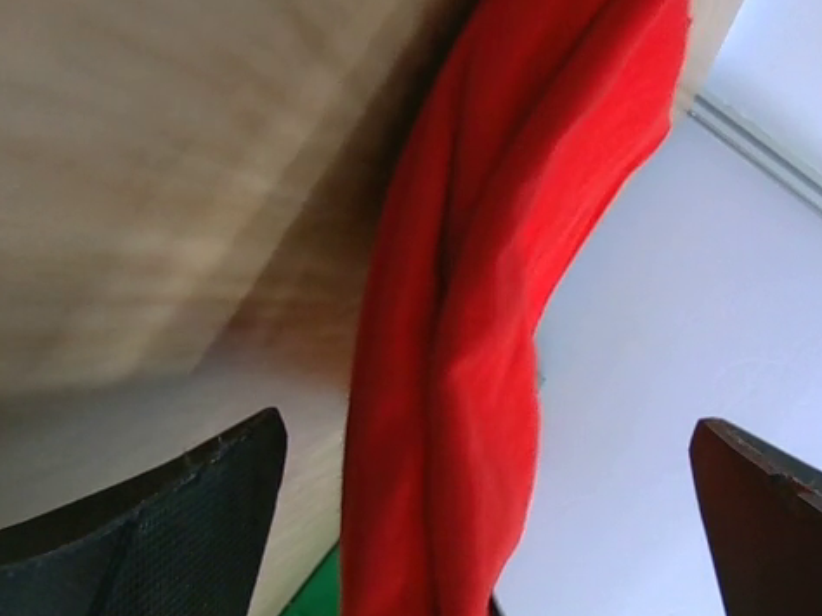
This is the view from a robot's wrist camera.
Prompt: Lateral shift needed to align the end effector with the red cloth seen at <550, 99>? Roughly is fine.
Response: Right by 1 centimeter.

